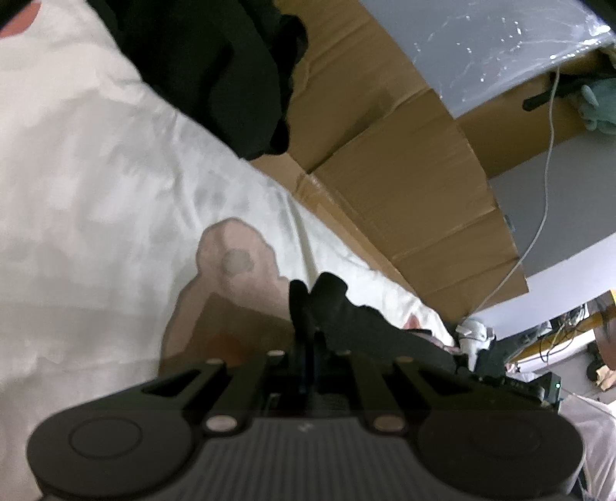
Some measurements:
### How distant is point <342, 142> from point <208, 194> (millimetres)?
222

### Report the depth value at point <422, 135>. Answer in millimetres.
309

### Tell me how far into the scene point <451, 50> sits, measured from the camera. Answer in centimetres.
25.9

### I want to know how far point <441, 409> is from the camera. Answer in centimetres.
6.2

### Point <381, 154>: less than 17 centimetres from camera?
No.

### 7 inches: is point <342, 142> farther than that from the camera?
Yes.

